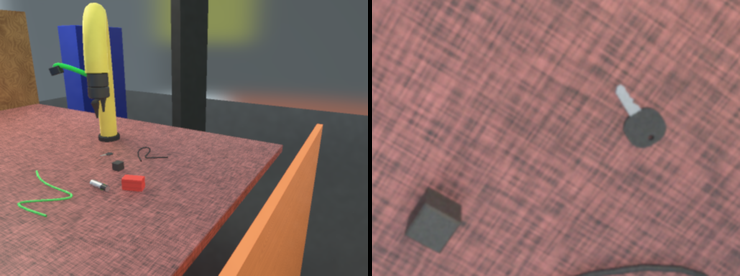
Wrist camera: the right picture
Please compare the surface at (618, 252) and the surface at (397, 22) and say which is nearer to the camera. the surface at (397, 22)
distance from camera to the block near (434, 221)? approx. 11.8 inches
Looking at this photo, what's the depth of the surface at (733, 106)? approx. 13.2 inches
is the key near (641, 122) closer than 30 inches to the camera yes
